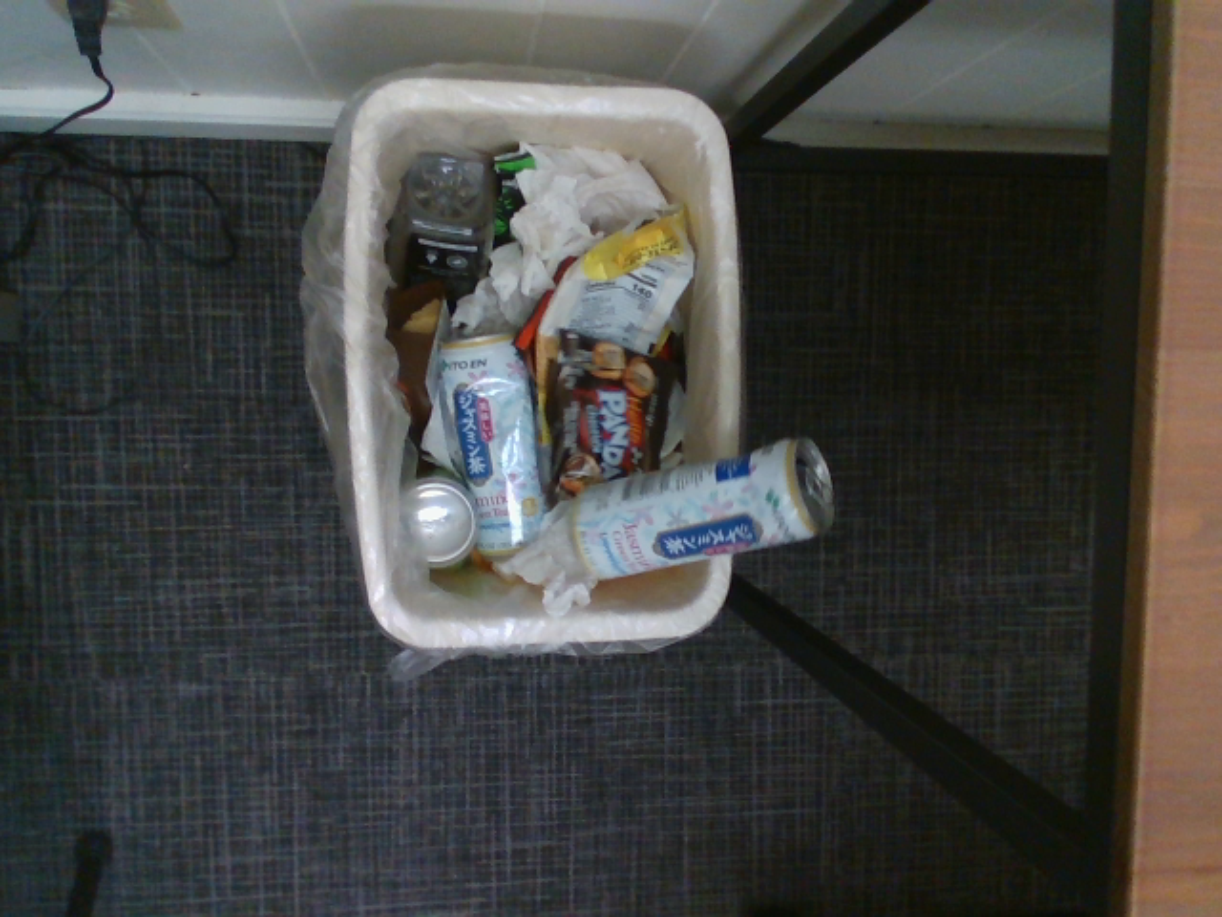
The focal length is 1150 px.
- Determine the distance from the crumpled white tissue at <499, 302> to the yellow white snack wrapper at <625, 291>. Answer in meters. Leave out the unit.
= 0.090
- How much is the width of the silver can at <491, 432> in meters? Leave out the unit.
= 0.055
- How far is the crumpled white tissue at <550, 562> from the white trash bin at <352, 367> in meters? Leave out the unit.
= 0.171
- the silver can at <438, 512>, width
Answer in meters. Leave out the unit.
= 0.045
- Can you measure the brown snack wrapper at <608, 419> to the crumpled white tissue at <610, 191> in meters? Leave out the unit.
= 0.143
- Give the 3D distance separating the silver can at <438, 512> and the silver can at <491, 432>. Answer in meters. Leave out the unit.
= 0.063
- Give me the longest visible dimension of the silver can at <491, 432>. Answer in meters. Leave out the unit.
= 0.140
